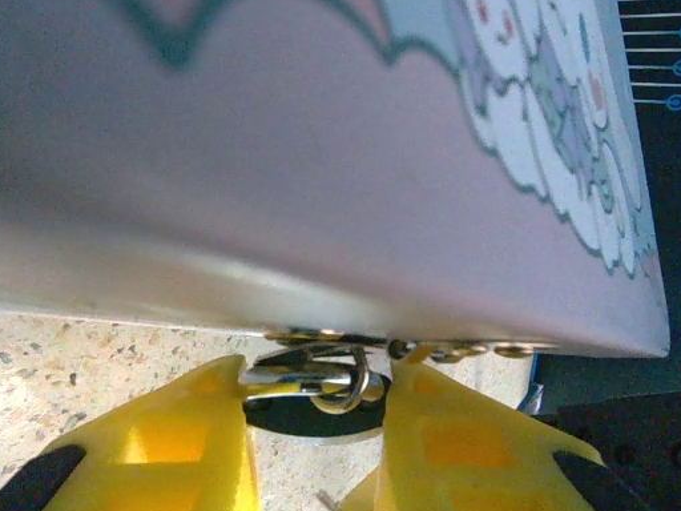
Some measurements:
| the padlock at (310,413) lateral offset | 0.1 cm to the left |
